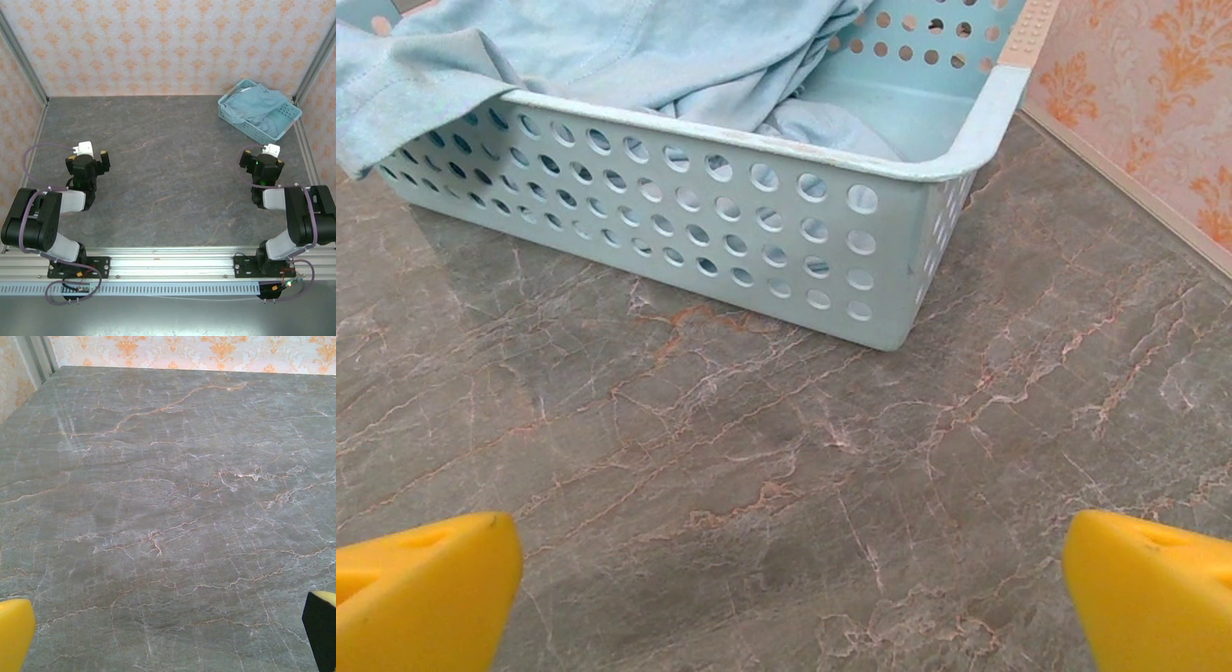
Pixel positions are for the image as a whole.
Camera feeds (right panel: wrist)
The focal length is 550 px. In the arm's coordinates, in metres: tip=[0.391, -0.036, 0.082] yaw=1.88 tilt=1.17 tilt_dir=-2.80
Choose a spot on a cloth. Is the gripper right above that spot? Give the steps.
Cloth: at (659, 48)
Where the gripper would land: (812, 632)
Gap right in the picture ≈ -0.068 m
Gap up in the picture ≈ 0.255 m
Picture right, in the arm's axes = (cos(yaw), sin(yaw)) = (cos(1.88), sin(1.88)) = (-0.304, 0.953)
Picture up, in the arm's axes = (-sin(yaw), cos(yaw)) = (-0.953, -0.304)
Move = gap right × picture right + gap up × picture up = -0.068 × (-0.304, 0.953) + 0.255 × (-0.953, -0.304) = (-0.222, -0.142) m
New position = tip + move = (0.391, -0.036) + (-0.222, -0.142) = (0.169, -0.178) m
Length of the move = √((-0.222)² + (-0.142)²) = 0.264 m
Lined up (within 0.02 m)? 0.264 ≥ 0.02, so no
